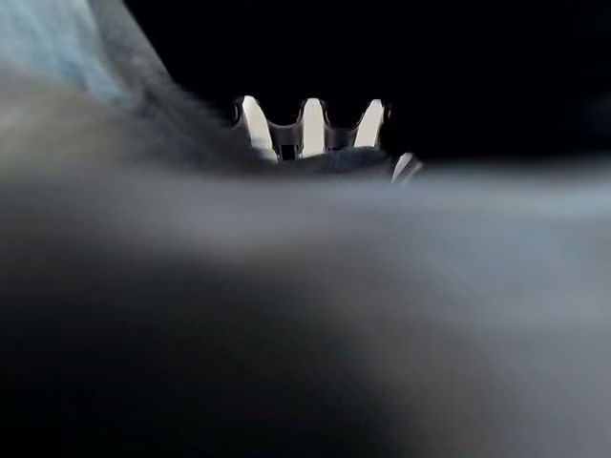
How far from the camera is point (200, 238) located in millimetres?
60

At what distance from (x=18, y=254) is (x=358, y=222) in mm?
82

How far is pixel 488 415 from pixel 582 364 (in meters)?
0.023

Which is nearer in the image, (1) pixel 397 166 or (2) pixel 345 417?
(2) pixel 345 417

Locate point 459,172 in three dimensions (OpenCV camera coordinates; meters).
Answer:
(0.039, -0.020, 0.080)

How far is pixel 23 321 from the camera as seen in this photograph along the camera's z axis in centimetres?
6.8

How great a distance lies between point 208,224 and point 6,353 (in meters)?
0.054

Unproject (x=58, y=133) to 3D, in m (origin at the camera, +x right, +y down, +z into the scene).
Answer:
(-0.057, -0.025, 0.067)

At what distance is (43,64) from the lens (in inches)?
2.84

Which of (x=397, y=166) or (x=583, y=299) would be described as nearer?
(x=583, y=299)

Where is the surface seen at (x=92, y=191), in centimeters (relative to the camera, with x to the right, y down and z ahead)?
(-4.6, -1.1, 6.2)

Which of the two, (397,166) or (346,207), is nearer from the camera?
(346,207)

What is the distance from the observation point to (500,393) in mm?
61

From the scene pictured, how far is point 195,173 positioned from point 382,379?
5.9cm

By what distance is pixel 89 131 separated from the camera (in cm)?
6.9

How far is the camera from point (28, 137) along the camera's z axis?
0.211 feet

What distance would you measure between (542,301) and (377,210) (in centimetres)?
3.9

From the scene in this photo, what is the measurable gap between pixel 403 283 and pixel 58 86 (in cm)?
9.3

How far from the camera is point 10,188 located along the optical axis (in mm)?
77

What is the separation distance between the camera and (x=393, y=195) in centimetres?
7.1

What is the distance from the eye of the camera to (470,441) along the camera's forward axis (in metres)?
0.070
